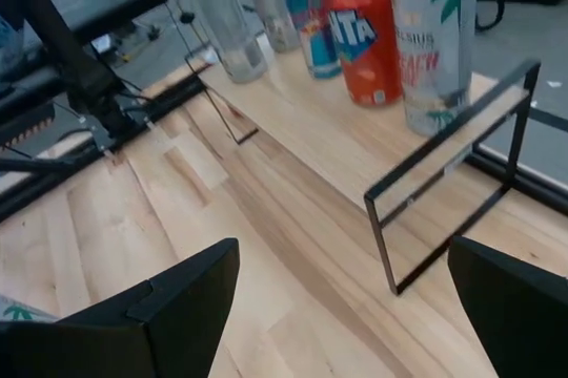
Q: If I drag the blue can at (315,48) straight away from the silver can at (434,21), which way does it move in the image, left or right? Format: JSON
A: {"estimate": "left"}
Q: Assuming the silver can at (434,21) and the blue can at (315,48) were identical in real size, which would cover more pixels, the blue can at (315,48) or the silver can at (434,21)? Format: JSON
A: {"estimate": "the silver can"}
Q: With +z pointing forward from the camera, does the silver can at (434,21) have the lesser z coordinate compared with the blue can at (315,48)? Format: JSON
A: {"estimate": "yes"}
Q: Of left or right, which half of the picture lacks the silver can at (434,21)? Format: JSON
A: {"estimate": "left"}
